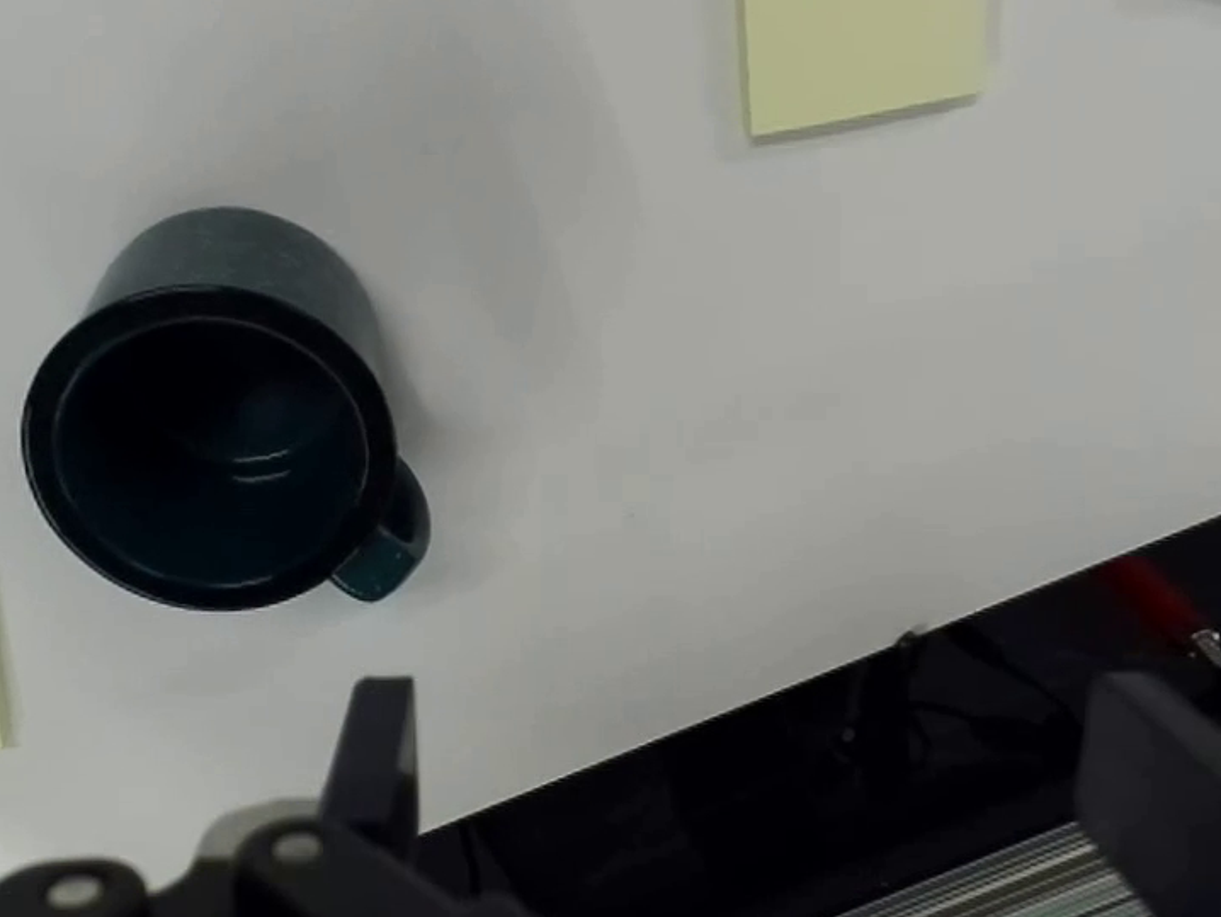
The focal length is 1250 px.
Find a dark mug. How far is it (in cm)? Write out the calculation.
Position in the image: (221, 480)
Edge pixels: (154, 224), (258, 605)
Size in the image = √((258 - 154)² + (605 - 224)²) = 395 px
Actual size ≈ 11.7 cm
Depth = focal length × actual size / size in the image = 1250 × 11.7 / 395 = 37.0 cm
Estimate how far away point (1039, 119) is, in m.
0.42
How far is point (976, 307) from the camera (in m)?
0.45
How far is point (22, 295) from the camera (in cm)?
40.3
